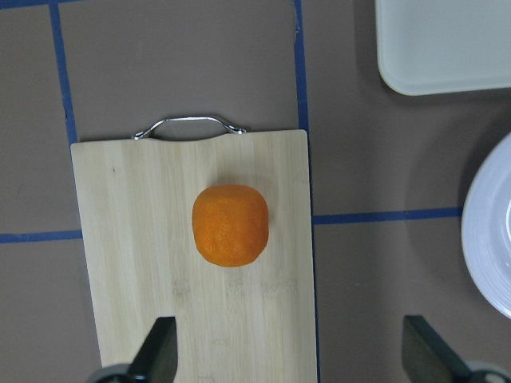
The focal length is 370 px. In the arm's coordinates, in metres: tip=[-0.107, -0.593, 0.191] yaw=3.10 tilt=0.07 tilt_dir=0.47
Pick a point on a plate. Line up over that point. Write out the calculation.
Plate: pixel (487, 211)
Spot straight below the gripper: (285, 217)
Gap right in the picture: about 0.190 m
Gap up in the picture: about 0.008 m
Picture right, in the arm's axes = (cos(yaw), sin(yaw)) = (cos(3.10), sin(3.10)) = (-0.999, 0.042)
Picture up, in the arm's axes = (-sin(yaw), cos(yaw)) = (-0.042, -0.999)
Move = gap right * picture right + gap up * picture up = 0.190 * (-0.999, 0.042) + 0.008 * (-0.042, -0.999) = (-0.190, 0.000) m
Target = tip + move = (-0.107, -0.593) + (-0.190, 0.000) = (-0.297, -0.593) m
Length of the move = sqrt((-0.190)^2 + 0.000^2) = 0.190 m
Lined up before moving (within 0.02 m)? 0.190 >= 0.02, so no
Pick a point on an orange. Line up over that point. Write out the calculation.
Orange: pixel (229, 215)
Spot straight below the gripper: (285, 217)
Gap right in the picture: about -0.047 m
Gap up in the picture: about 0.017 m
Picture right, in the arm's axes = (cos(yaw), sin(yaw)) = (cos(3.10), sin(3.10)) = (-0.999, 0.042)
Picture up, in the arm's axes = (-sin(yaw), cos(yaw)) = (-0.042, -0.999)
Move = gap right * picture right + gap up * picture up = -0.047 * (-0.999, 0.042) + 0.017 * (-0.042, -0.999) = (0.046, -0.019) m
Target = tip + move = (-0.107, -0.593) + (0.046, -0.019) = (-0.061, -0.612) m
Length of the move = sqrt(0.046^2 + (-0.019)^2) = 0.050 m
Lined up before moving (within 0.02 m)? 0.050 >= 0.02, so no
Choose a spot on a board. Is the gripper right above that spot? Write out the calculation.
Board: pixel (245, 319)
Spot straight below the gripper: (285, 217)
Gap right in the picture: about -0.043 m
Gap up in the picture: about -0.113 m
Picture right, in the arm's axes = (cos(yaw), sin(yaw)) = (cos(3.10), sin(3.10)) = (-0.999, 0.042)
Picture up, in the arm's axes = (-sin(yaw), cos(yaw)) = (-0.042, -0.999)
Move = gap right * picture right + gap up * picture up = -0.043 * (-0.999, 0.042) + (-0.113) * (-0.042, -0.999) = (0.048, 0.111) m
Target = tip + move = (-0.107, -0.593) + (0.048, 0.111) = (-0.059, -0.482) m
Length of the move = sqrt(0.048^2 + 0.111^2) = 0.121 m
Lined up (within 0.02 m)? 0.121 >= 0.02, so no
